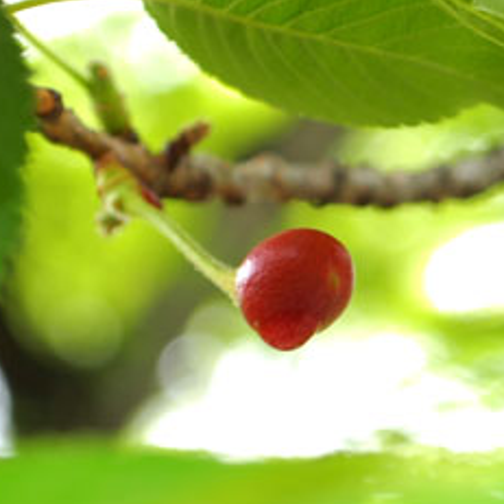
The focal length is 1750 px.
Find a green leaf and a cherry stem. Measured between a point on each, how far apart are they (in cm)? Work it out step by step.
Green leaf: at (330, 29), depth ≈ 14.6 cm
Cherry stem: at (162, 223), depth ≈ 14.0 cm
Gap in the image plane ≈ 2.1 cm
Depth gap = 14.6 - 14.0 = 0.6 cm
Straight-line distance = sqrt(gap in the image plane^2 + depth gap^2) = sqrt(2.1^2 + 0.6^2) = 2.2 cm
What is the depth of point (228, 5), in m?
0.147
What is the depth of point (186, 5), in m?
0.148
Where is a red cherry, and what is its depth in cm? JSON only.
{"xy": [295, 286], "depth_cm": 12.9}
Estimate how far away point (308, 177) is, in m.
0.194
